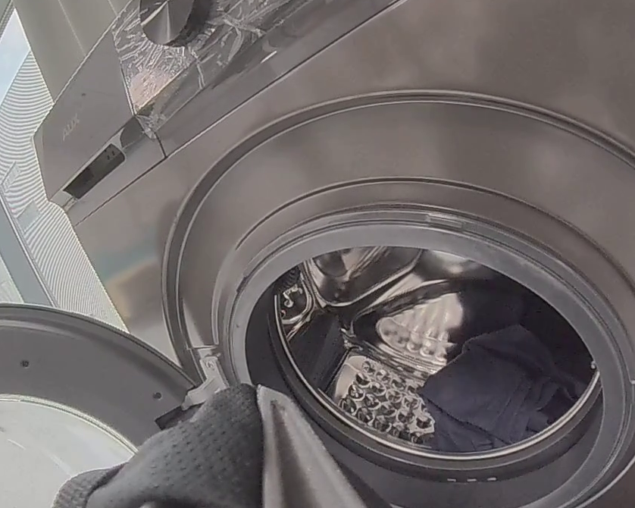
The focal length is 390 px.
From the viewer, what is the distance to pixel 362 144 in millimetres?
221

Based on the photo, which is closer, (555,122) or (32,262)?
(555,122)

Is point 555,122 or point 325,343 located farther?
point 325,343

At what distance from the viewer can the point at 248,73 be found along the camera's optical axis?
214 millimetres

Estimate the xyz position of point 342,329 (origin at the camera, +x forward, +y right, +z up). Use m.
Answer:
(0.676, 0.043, -0.127)

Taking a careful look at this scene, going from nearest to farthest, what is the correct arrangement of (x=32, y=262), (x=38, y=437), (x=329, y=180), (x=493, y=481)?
(x=329, y=180) < (x=38, y=437) < (x=493, y=481) < (x=32, y=262)

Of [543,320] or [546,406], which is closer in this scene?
[546,406]

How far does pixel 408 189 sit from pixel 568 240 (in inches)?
3.63

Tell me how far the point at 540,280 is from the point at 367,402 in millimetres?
450

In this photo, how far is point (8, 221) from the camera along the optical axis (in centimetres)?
207.5

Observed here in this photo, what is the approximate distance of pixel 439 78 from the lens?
179 mm

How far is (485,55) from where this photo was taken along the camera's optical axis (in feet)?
0.542

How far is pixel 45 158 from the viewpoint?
1.160 ft

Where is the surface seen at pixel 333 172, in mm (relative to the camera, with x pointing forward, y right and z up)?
(239, 11, 49)

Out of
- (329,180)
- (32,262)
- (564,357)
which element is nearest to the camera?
(329,180)

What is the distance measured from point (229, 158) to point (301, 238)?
0.240ft

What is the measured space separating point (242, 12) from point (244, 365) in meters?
0.290

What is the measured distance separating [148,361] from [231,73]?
27.3 cm

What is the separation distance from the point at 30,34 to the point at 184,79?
119.9cm

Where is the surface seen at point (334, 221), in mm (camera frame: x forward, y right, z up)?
(248, 11, 20)

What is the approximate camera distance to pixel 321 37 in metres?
0.188

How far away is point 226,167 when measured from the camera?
0.868ft

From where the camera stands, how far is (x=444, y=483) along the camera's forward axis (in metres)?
0.384
